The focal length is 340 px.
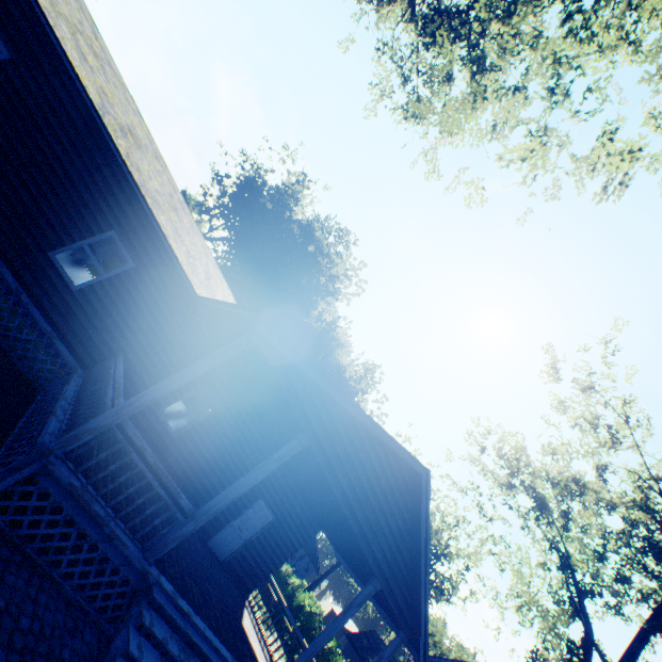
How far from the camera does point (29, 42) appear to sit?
7785 millimetres

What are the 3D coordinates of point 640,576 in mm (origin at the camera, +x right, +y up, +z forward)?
(15550, -12373, 17213)

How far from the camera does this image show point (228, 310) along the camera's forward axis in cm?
642

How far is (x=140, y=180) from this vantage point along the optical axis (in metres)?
8.43

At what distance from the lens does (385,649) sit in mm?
9614

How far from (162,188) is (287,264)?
3142 centimetres

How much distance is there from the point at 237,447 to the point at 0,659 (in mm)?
7971

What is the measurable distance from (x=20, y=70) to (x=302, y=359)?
30.6ft

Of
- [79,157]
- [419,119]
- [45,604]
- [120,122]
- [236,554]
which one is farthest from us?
[419,119]

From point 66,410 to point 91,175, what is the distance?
6.04 metres

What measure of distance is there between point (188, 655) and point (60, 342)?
7498 mm

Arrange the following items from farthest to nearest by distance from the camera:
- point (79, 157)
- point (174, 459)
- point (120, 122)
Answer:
point (174, 459), point (120, 122), point (79, 157)

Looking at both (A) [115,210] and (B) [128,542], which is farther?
(A) [115,210]

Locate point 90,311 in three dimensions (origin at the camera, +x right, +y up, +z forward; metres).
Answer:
(-6.41, 0.50, 9.02)

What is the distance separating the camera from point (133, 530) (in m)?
6.30

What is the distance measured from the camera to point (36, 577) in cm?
493

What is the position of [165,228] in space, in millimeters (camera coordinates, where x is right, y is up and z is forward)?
(-4293, 2641, 8825)

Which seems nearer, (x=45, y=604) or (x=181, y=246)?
(x=45, y=604)

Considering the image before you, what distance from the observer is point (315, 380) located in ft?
21.2

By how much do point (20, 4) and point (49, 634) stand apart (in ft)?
40.1

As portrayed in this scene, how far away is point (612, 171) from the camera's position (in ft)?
29.0

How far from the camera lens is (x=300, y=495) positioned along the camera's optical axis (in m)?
13.3

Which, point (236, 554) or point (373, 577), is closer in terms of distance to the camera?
point (373, 577)
